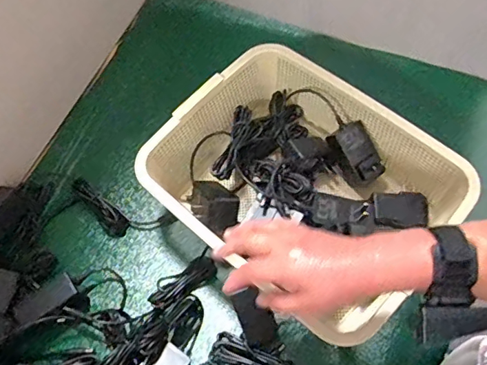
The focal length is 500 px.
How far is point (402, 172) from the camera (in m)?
0.588
